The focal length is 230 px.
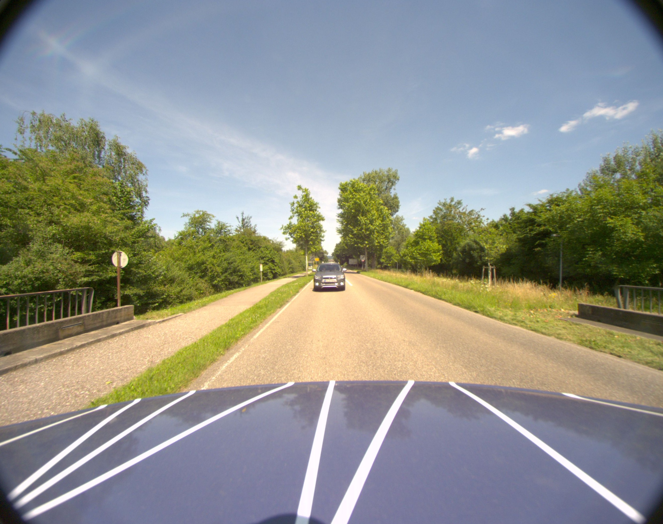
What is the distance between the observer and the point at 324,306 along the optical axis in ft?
29.8

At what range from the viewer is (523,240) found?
21.9m

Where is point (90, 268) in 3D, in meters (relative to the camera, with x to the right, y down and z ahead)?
(-7.23, 0.11, 6.95)

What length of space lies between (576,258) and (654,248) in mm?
3003

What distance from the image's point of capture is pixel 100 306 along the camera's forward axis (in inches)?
298

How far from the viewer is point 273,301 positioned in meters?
10.4

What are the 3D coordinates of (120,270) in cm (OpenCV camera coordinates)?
(-610, 17, 670)

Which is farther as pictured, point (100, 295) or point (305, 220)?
point (305, 220)

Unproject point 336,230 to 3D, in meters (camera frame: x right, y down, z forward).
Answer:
(0.59, -5.88, 39.77)

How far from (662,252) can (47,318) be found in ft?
85.8

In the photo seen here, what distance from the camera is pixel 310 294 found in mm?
12860

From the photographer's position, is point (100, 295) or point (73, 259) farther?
point (100, 295)

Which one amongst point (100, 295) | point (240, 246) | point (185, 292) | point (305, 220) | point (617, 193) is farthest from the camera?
point (305, 220)

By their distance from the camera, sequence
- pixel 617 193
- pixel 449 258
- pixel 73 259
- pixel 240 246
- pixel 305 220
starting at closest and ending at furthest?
1. pixel 73 259
2. pixel 617 193
3. pixel 240 246
4. pixel 305 220
5. pixel 449 258

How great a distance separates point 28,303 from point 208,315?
4155 mm

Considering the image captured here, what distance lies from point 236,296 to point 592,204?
22155 mm

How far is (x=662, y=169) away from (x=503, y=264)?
11.9 m

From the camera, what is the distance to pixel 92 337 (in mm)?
5238

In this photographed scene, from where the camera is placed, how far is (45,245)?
264 inches

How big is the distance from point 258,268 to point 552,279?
2808cm

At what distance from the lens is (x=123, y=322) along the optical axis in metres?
6.05

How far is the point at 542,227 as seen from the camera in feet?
63.8
